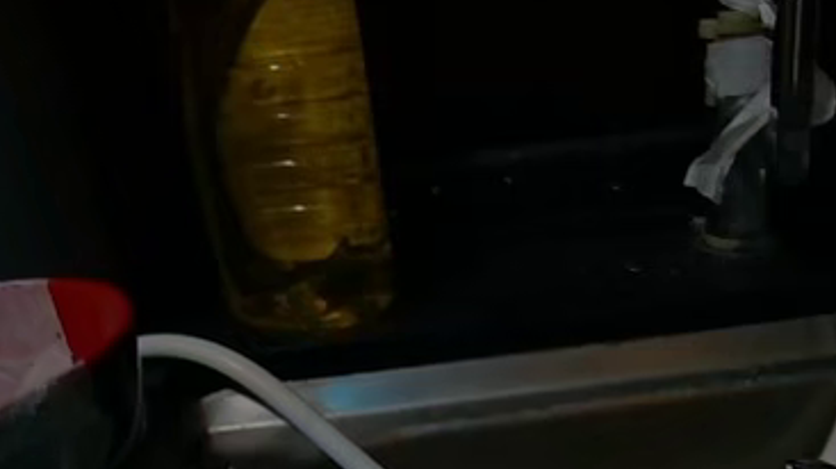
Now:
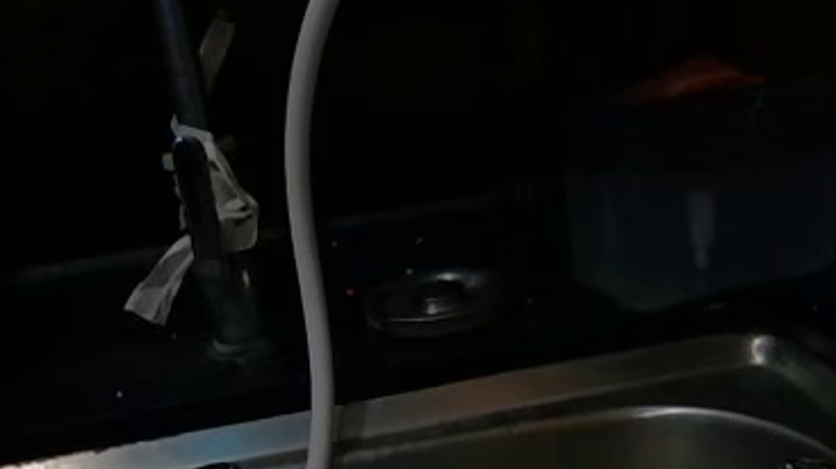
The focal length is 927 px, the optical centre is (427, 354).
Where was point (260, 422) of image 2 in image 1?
[787, 323]
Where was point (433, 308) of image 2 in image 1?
out of view
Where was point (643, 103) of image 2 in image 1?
out of view
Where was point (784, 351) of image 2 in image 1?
out of view
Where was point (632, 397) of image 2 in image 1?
out of view
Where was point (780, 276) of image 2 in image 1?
out of view
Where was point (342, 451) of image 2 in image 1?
out of view
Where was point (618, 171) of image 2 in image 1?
out of view
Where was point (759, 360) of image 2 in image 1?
out of view
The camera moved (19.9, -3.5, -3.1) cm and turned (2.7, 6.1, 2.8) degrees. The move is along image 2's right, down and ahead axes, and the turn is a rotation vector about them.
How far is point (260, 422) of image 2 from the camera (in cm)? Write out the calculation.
Same point in image 1: (787, 323)
Lens distortion: small
With the camera's turn undone = (787, 323) rotated by (-2.7, -6.1, -2.8) degrees = (676, 352)
Parallax in x = 676 - 260 = 416 px
Pixels from centre = 676 - 427 = 249 px
Depth = (focal length · move right - pixels from centre · move ahead) / parallax = (927 · 19.9 - 249 · (-3.1)) / 416 = (18447.3 - (-771.9)) / 416 = 19219.2 / 416 = 46.2 cm
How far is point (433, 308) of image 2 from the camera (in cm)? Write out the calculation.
Same point in image 1: out of view, so can't triangulate
Estimated depth ≈ 49.5 cm
